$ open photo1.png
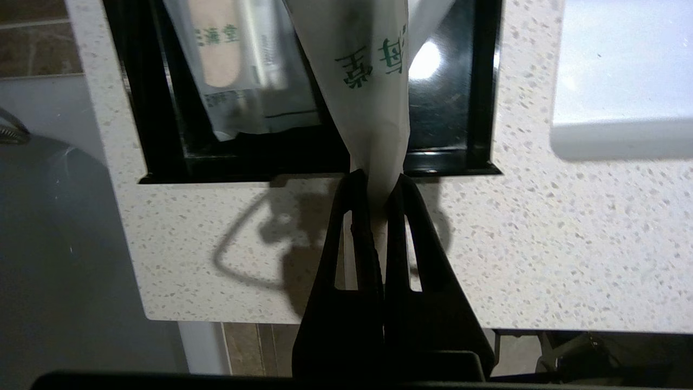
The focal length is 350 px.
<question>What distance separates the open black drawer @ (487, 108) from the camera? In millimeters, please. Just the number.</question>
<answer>184</answer>
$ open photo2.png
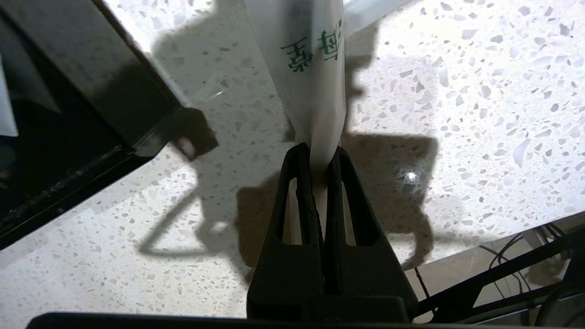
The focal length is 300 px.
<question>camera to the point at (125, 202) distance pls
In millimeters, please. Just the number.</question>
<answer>161</answer>
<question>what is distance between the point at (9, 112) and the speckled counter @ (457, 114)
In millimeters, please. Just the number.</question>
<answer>184</answer>
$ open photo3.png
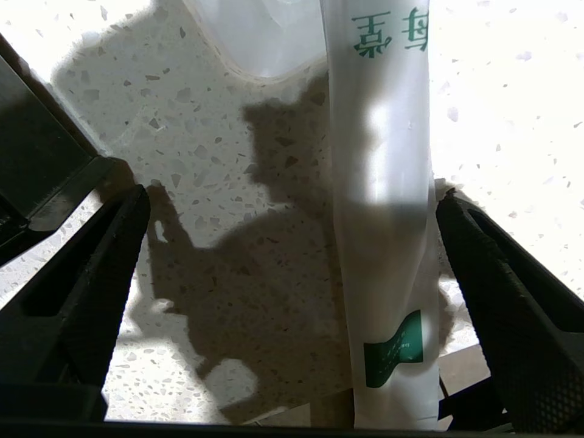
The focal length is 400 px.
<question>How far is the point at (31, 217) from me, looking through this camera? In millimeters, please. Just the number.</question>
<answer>88</answer>
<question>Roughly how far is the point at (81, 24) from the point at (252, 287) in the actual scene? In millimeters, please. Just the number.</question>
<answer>103</answer>
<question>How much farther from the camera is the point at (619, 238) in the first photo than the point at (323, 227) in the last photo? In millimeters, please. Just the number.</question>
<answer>98</answer>
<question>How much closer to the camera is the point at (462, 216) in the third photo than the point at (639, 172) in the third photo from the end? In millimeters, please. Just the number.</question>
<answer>107</answer>
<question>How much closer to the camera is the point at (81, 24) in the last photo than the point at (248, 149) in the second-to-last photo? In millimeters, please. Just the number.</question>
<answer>32</answer>
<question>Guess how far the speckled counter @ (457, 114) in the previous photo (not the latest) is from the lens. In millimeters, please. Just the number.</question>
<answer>127</answer>
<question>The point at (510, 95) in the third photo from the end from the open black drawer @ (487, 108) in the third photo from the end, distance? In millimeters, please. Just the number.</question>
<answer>49</answer>
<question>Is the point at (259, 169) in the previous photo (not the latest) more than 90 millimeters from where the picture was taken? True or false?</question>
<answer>True.</answer>
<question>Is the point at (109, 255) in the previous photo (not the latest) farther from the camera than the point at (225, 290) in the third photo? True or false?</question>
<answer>True.</answer>
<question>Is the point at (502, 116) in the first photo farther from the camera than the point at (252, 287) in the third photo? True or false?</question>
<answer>True.</answer>
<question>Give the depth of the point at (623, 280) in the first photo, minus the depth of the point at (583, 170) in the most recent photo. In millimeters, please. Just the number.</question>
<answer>116</answer>
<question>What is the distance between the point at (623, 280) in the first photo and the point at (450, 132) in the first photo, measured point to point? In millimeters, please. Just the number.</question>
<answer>165</answer>
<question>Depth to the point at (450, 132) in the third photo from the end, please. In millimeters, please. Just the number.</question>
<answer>222</answer>
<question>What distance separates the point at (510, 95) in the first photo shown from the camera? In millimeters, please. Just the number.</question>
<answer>220</answer>
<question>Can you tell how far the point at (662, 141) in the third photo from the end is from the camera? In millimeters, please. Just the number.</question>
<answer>222</answer>
